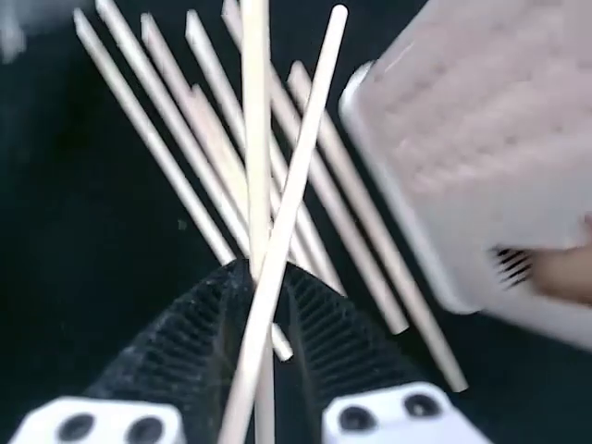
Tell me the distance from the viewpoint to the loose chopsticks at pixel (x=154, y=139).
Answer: 20.4 centimetres from the camera.
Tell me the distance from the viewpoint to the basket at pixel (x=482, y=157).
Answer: 14.5 centimetres from the camera.
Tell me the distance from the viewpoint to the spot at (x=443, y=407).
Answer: 7.6 centimetres from the camera.
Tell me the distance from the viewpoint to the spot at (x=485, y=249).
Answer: 17.0 centimetres from the camera.
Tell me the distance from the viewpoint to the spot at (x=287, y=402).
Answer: 20.7 centimetres from the camera.
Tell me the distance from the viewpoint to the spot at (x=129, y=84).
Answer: 20.4 centimetres from the camera.
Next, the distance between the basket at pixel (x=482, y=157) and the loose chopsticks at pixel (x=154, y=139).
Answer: approx 14.6 centimetres
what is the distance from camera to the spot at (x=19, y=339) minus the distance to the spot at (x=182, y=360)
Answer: Something like 10.0 centimetres.
